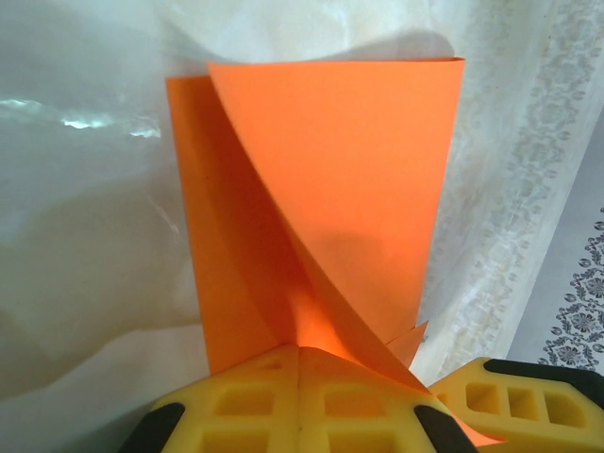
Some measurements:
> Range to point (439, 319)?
Estimated at 7.5 in.
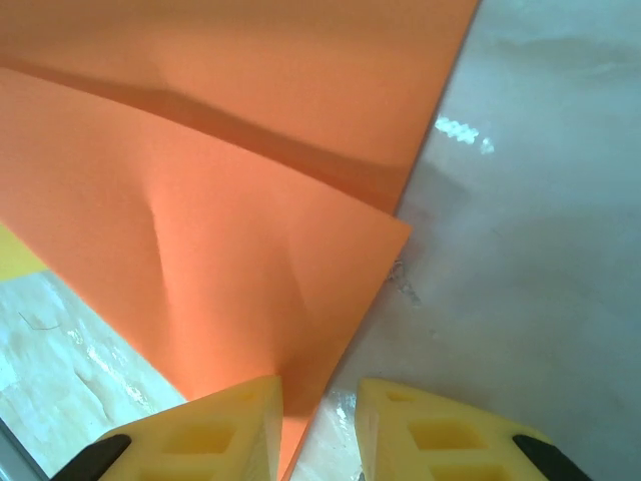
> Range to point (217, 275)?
Estimated at 3.9 in.
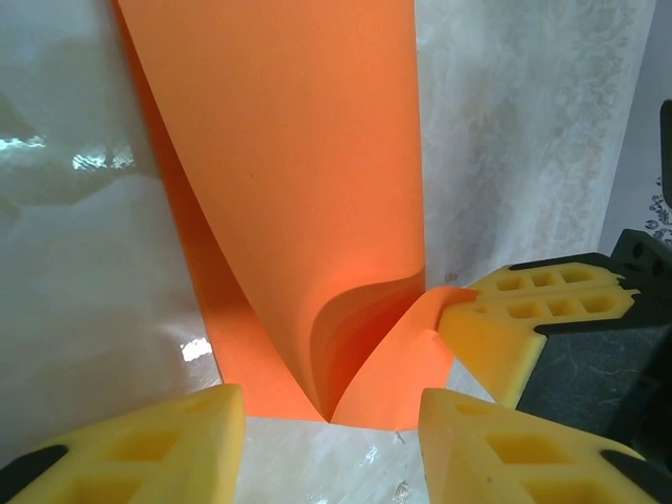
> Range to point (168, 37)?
Estimated at 2.9 in.
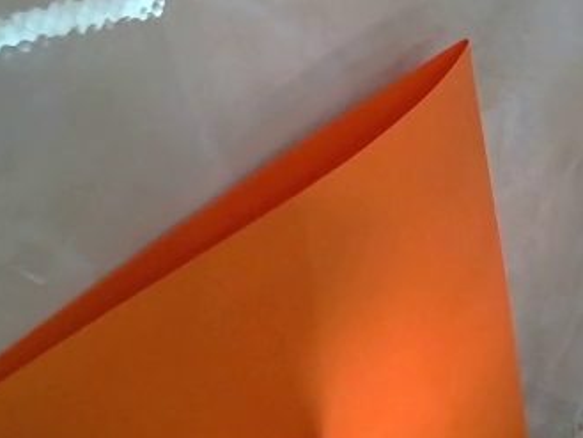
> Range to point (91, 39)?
Estimated at 2.5 in.
